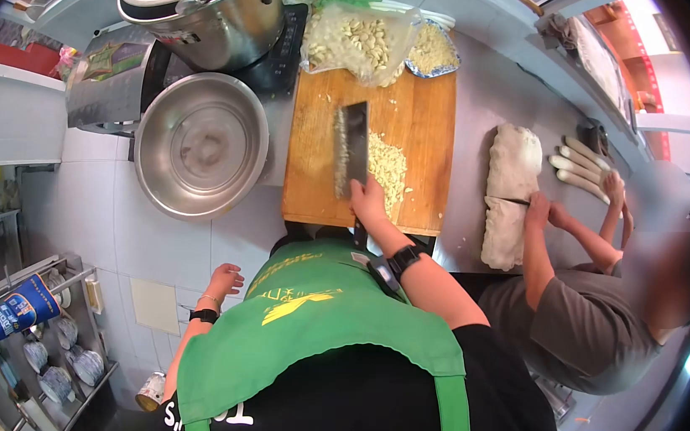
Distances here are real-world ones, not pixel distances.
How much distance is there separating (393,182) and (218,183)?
1.430 feet

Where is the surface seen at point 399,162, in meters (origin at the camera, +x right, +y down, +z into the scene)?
(0.136, -0.132, 0.627)

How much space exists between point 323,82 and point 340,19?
0.619 ft

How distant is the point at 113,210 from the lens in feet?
3.873

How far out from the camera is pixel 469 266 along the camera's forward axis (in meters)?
0.765

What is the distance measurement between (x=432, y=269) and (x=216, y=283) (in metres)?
0.470

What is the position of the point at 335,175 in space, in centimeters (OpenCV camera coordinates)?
(-2.2, -9.4, 60.5)

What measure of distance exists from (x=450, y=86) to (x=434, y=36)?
16.3 centimetres

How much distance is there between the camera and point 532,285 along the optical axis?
0.470 metres

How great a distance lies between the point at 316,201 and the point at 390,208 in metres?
0.188

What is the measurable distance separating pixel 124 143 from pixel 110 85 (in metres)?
0.954

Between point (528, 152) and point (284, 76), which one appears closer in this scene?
point (284, 76)

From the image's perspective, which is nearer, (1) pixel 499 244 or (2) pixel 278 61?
(2) pixel 278 61

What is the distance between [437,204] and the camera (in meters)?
0.670

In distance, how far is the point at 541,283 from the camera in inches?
18.11

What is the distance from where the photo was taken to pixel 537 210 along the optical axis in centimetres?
63.8

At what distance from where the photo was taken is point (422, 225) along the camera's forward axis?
0.673 meters

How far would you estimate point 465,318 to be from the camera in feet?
1.124

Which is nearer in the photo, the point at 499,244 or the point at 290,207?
the point at 290,207

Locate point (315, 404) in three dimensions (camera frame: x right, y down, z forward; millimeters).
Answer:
(-17, 126, 138)

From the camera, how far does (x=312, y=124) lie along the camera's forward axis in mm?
593
